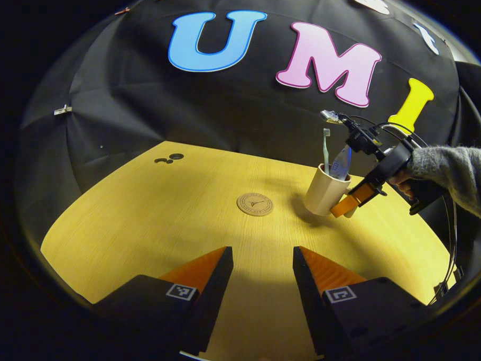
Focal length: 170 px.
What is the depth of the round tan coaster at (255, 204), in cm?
43.4
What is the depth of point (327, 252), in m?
0.299
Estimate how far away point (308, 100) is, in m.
0.521
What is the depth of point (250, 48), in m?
0.396
